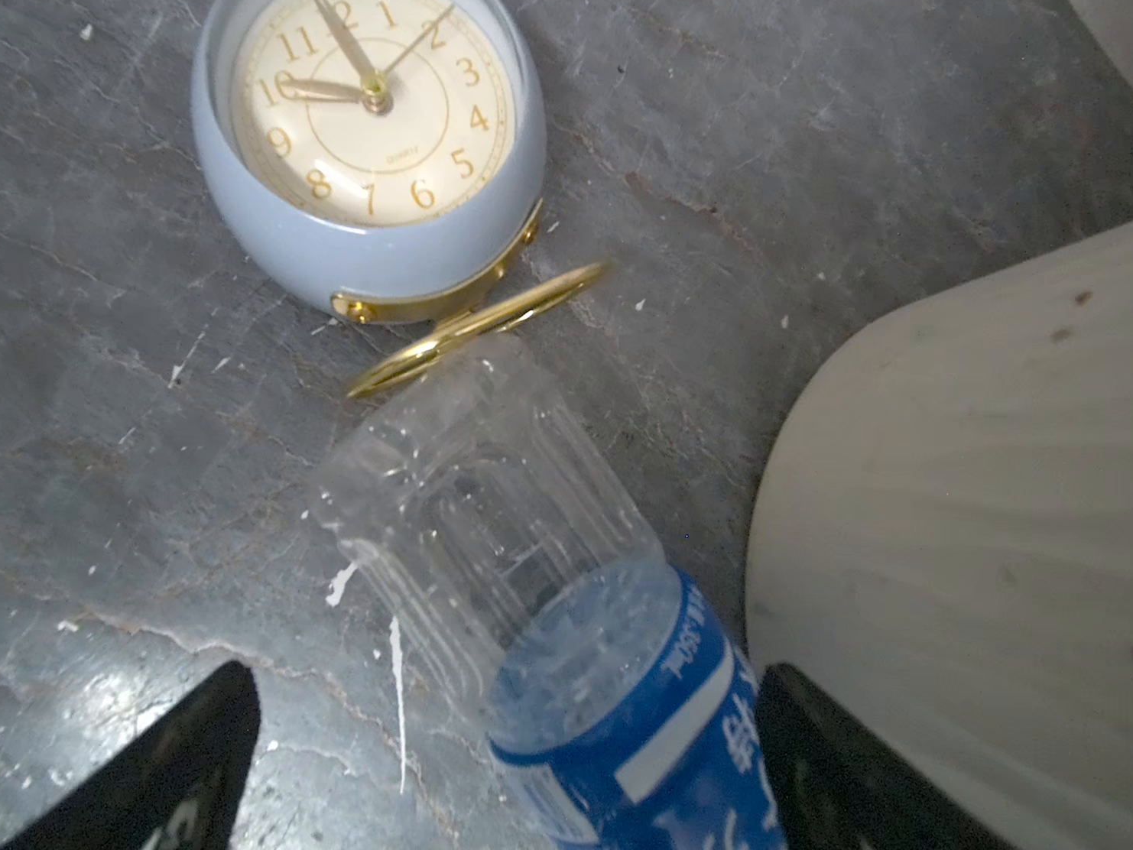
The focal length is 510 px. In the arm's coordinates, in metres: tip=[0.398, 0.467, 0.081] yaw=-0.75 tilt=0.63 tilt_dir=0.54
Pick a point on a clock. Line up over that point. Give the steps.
Clock: pixel (365, 115)
Going straight down, the gripper lands at: (460, 595)
Error right in the picture ≈ -0.030 m
Error up in the picture ≈ 0.114 m
Picture right, in the arm's axes = (cos(yaw), sin(yaw)) = (cos(-0.75), sin(-0.75)) = (0.732, -0.682)
Picture up, in the arm's axes = (-sin(yaw), cos(yaw)) = (0.682, 0.732)
Move = error right · picture right + error up · picture up = -0.030 · (0.732, -0.682) + 0.114 · (0.682, 0.732) = (0.056, 0.104) m
Target = tip + move = (0.398, 0.467) + (0.056, 0.104) = (0.454, 0.571) m
Length of the move = √(0.056² + 0.104²) = 0.118 m
Lined up before moving (within 0.02 m)? 0.118 ≥ 0.02, so no
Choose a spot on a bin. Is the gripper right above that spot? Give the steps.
Bin: pixel (1000, 489)
Going straight down, the gripper lands at: (460, 595)
Error right in the picture ≈ 0.100 m
Error up in the picture ≈ 0.033 m
Picture right, in the arm's axes = (cos(yaw), sin(yaw)) = (cos(-0.75), sin(-0.75)) = (0.732, -0.682)
Picture up, in the arm's axes = (-sin(yaw), cos(yaw)) = (0.682, 0.732)
Move = error right · picture right + error up · picture up = 0.100 · (0.732, -0.682) + 0.033 · (0.682, 0.732) = (0.096, -0.044) m
Target = tip + move = (0.398, 0.467) + (0.096, -0.044) = (0.494, 0.423) m
Length of the move = √(0.096² + (-0.044)²) = 0.106 m
Lined up (within 0.02 m)? 0.106 ≥ 0.02, so no
